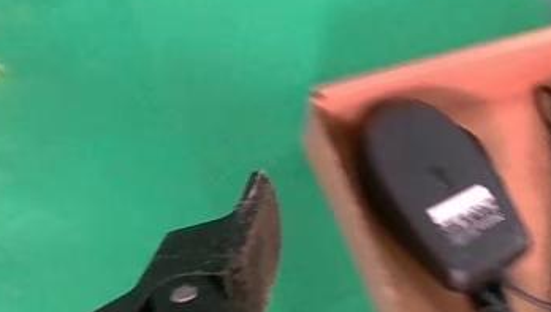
What is the depth value of the surface at [507, 179], in cm? Number only.
Answer:
38.3
Camera-to-surface at [410, 152] range, in cm? Number only.
Answer:
34.6
What's the straight distance from the surface at [410, 152] over to the surface at [250, 149], in cm? Number only.
Answer:
9.0
